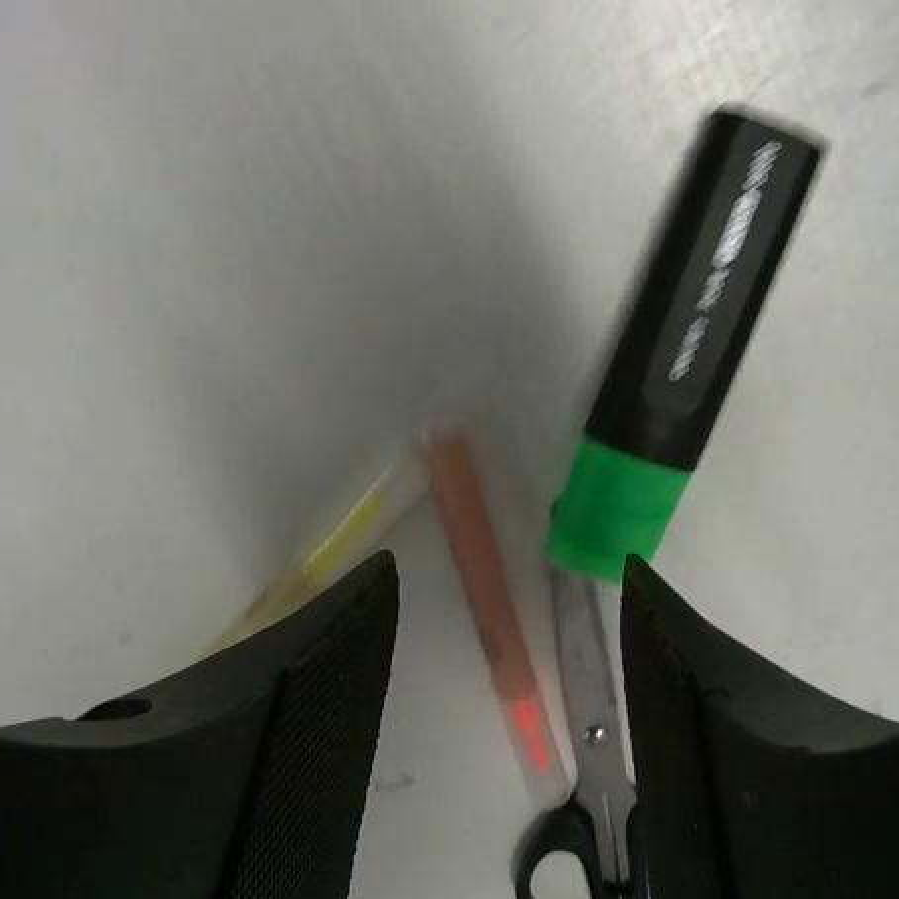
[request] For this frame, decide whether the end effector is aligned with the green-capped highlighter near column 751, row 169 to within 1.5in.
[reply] No
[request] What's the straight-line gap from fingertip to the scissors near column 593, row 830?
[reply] My estimate: 4.8in.
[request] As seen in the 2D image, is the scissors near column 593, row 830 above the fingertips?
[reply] No.
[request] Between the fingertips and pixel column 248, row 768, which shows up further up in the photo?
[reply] In the photo, the fingertips appear further up.
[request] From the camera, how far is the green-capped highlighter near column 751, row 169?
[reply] About 5.9in from the camera.
